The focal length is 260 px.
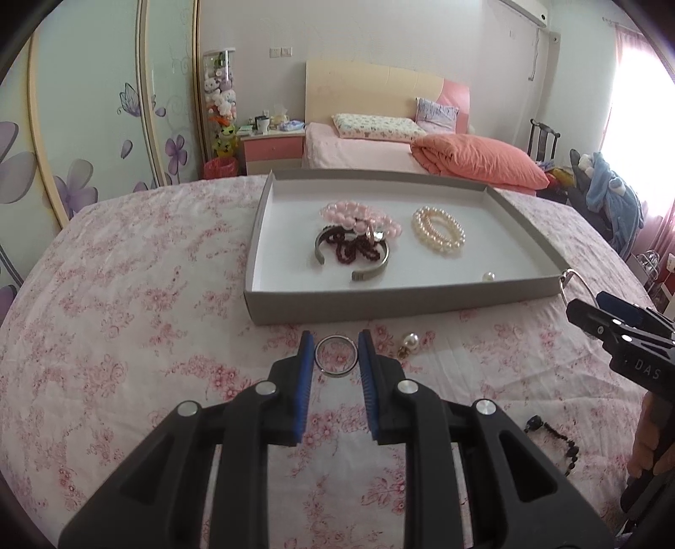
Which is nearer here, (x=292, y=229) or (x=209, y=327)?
(x=209, y=327)

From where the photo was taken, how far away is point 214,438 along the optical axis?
0.061 meters

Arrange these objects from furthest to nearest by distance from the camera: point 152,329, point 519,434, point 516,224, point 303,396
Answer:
point 516,224
point 152,329
point 303,396
point 519,434

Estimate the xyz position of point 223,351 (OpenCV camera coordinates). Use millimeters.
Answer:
(-78, 52, 162)

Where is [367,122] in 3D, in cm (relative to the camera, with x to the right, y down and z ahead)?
(22.6, -111.3, 164.4)

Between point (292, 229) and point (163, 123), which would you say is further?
point (163, 123)

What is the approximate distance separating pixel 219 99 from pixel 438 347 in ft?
6.872

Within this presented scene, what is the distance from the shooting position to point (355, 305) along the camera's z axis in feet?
0.566

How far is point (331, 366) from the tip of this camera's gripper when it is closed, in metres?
0.040

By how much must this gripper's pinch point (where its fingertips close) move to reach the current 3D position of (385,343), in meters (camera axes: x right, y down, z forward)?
(0.035, 0.013, 0.047)

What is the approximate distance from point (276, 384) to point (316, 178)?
286mm

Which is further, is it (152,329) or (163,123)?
(163,123)

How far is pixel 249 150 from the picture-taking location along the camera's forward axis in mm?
1674

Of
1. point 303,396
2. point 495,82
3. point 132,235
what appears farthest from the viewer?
point 495,82

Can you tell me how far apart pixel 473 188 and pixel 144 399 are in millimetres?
463

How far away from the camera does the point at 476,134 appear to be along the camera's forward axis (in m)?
2.124

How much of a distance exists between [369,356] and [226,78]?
2.117m

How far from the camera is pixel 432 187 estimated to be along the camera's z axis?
340 mm

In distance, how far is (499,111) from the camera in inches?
75.88

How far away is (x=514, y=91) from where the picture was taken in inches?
68.69

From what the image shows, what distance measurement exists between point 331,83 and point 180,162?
1.291m

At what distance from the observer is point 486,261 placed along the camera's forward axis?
0.825 feet

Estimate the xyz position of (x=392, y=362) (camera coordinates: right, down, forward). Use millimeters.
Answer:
(21, 33, 94)

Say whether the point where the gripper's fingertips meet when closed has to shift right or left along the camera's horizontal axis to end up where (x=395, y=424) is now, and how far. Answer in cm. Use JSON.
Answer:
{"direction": "right", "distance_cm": 1.8}

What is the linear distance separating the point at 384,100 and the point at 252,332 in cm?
223.7

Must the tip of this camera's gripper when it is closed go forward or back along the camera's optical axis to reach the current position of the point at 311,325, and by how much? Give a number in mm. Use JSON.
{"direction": "forward", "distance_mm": 53}

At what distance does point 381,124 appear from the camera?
5.358 ft
